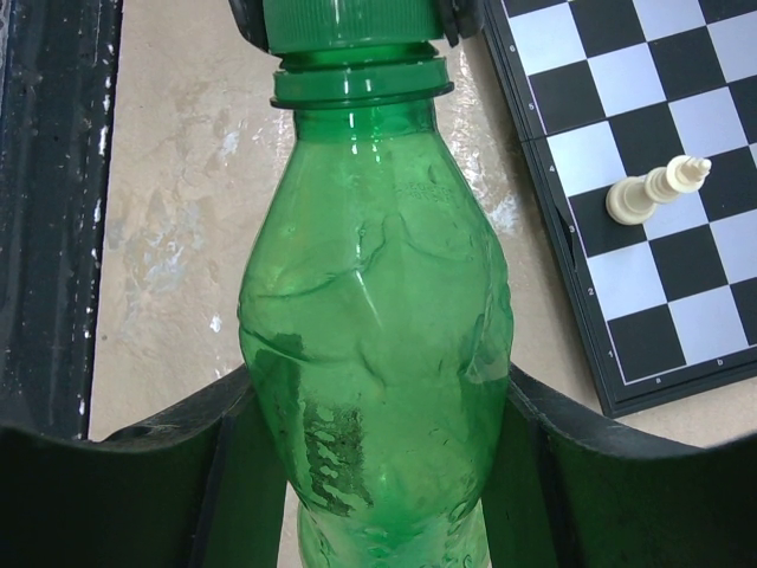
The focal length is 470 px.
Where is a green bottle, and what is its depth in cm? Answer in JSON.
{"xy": [376, 316], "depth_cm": 7.8}
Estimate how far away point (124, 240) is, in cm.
27.5
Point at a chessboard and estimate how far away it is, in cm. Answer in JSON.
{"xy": [619, 88], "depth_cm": 25.8}
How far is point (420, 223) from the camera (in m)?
0.080
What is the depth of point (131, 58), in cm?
28.2
